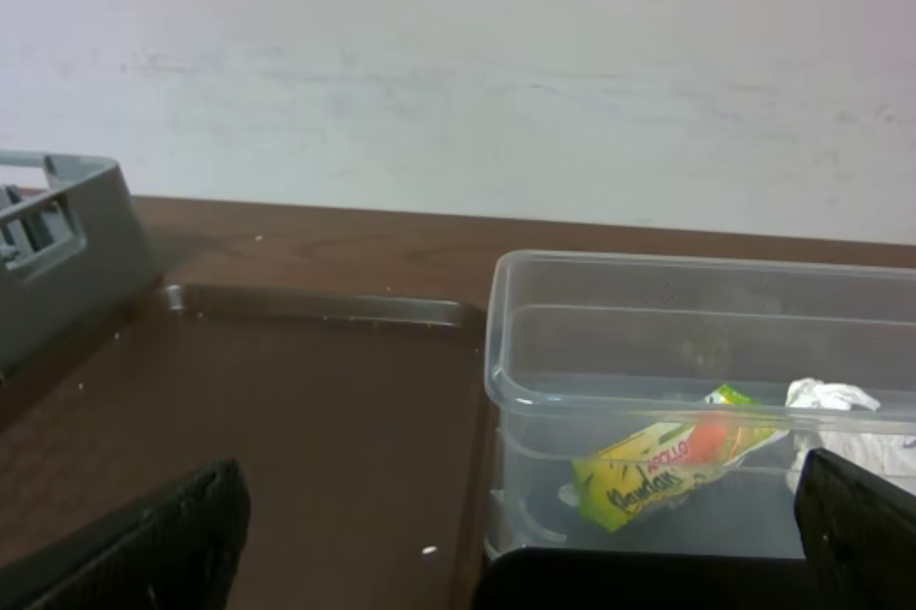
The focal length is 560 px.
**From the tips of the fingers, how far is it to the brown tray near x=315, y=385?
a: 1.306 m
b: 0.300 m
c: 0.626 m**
b

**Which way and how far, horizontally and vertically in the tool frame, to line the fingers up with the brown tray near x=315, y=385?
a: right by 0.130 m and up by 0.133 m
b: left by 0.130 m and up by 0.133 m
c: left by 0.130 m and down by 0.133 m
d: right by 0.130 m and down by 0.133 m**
c

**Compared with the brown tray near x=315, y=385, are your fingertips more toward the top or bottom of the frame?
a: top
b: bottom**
b

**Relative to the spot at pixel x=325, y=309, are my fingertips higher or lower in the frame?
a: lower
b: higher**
a

